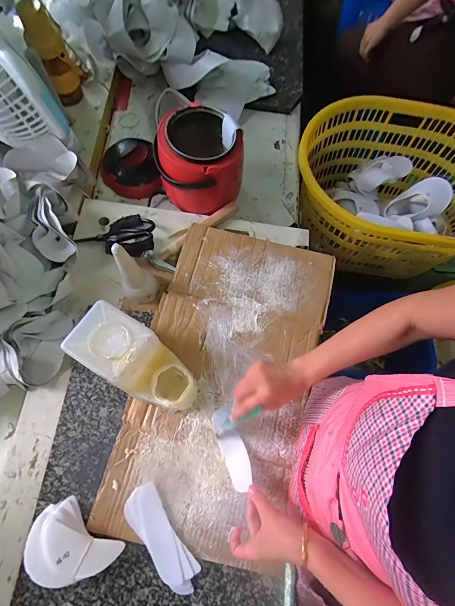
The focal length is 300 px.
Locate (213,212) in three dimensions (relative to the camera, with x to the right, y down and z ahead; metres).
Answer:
(-0.032, -0.209, 0.770)

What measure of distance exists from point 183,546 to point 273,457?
207mm

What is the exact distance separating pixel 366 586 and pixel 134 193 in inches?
34.67

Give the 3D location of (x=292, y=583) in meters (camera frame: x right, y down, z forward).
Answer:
(0.109, 0.469, 0.442)

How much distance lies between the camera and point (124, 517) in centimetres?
47.1

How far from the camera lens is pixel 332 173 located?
1.149 m

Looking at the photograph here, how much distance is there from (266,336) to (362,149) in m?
0.836

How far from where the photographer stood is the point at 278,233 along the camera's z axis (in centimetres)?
75.3

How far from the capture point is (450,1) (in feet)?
3.418

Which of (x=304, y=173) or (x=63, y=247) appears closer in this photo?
(x=63, y=247)

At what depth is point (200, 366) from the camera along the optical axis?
23.00 inches

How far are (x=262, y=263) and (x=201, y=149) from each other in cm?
32.3

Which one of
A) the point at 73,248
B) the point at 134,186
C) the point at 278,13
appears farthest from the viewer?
the point at 278,13

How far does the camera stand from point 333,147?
3.501 feet

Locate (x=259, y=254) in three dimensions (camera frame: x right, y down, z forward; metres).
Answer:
(0.073, -0.098, 0.691)

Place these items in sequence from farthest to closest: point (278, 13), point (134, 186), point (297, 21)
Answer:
1. point (297, 21)
2. point (278, 13)
3. point (134, 186)

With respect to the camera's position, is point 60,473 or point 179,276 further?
point 179,276

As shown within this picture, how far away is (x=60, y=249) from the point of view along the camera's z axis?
654 millimetres

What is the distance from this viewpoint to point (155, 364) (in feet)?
1.720

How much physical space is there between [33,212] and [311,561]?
788 millimetres

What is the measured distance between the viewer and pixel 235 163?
2.292ft

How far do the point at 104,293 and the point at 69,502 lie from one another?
40.1cm

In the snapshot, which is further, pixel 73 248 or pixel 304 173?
pixel 304 173
